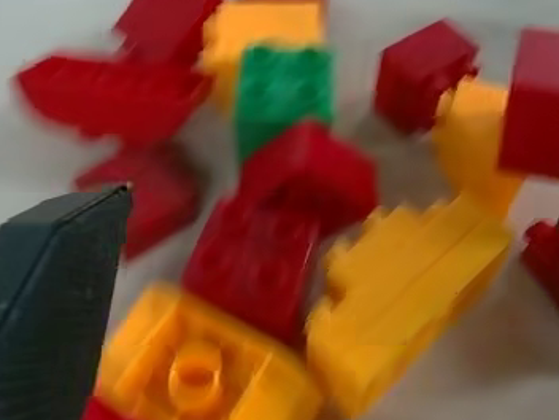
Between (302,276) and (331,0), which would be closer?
(302,276)

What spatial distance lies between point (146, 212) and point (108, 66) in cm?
5.5

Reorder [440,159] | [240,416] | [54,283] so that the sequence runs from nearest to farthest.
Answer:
[54,283] < [240,416] < [440,159]

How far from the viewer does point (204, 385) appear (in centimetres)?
14.6

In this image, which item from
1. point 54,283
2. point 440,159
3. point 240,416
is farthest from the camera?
point 440,159

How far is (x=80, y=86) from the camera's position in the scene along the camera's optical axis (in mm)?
202

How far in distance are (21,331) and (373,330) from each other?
9.7 cm

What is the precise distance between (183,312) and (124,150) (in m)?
0.073

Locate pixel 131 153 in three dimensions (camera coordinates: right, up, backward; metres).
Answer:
(-0.048, 0.019, -0.206)

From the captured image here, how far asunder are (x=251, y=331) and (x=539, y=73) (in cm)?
9.7

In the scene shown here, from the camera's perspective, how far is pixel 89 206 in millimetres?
86

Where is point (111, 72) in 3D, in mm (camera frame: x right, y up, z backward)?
(-55, 45, -205)

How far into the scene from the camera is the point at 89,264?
8.3cm

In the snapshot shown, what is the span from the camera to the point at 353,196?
17.3 centimetres

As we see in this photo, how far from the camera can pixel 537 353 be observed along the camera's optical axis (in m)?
0.164

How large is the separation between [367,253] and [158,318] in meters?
0.055

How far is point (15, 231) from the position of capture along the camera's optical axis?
76 mm

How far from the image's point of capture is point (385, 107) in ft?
0.703

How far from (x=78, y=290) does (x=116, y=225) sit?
0.017 m

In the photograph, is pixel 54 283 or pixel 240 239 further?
pixel 240 239

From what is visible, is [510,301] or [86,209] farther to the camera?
[510,301]

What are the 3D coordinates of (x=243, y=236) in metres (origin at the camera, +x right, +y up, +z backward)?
(-0.009, -0.007, -0.169)

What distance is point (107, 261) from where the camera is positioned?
0.090m
